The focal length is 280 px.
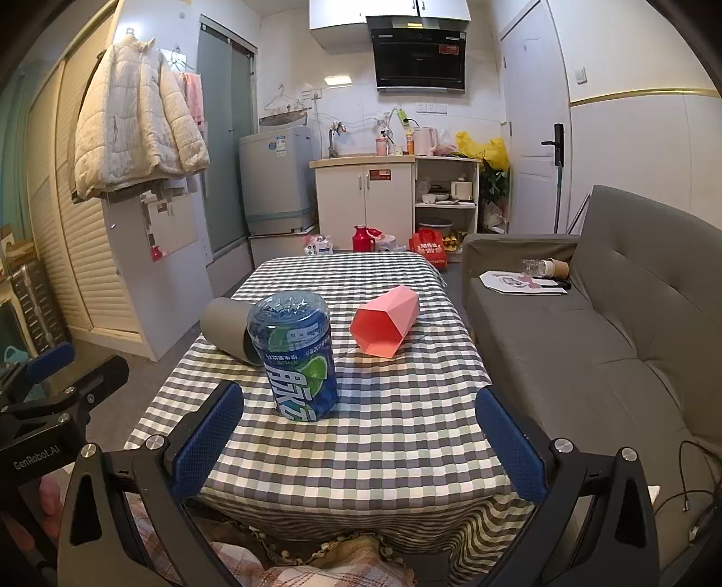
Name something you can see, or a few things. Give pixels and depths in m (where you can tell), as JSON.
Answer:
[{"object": "table", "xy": [361, 451], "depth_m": 0.216}, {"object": "blue see-through cup", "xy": [296, 355]}, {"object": "grey sofa", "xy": [608, 342]}, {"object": "grey cup", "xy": [227, 330], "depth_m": 0.301}, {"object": "pink faceted cup", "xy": [387, 325], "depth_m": 0.312}]

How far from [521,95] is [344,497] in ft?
7.575

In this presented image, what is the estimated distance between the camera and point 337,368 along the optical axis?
316mm

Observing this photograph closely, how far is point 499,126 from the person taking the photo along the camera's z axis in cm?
180.5

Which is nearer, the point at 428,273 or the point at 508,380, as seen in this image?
the point at 428,273

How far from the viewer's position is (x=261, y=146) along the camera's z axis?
5.550 feet

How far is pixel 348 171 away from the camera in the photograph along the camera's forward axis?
1.829 metres

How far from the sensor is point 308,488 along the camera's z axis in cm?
18.3

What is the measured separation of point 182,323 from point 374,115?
2101 mm

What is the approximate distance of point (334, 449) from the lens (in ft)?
0.721

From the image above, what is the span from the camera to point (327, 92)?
6.135 feet

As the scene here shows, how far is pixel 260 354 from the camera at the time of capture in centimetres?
21.5

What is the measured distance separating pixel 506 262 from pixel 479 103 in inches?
67.57

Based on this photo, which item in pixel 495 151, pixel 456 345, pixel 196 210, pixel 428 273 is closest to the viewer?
pixel 456 345

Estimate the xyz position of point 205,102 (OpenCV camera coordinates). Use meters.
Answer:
(-1.032, -1.333, 1.273)

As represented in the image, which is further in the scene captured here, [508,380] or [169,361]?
[169,361]

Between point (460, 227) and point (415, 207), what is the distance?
408 millimetres

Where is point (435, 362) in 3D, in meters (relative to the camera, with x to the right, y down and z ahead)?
(0.088, 0.069, 0.315)
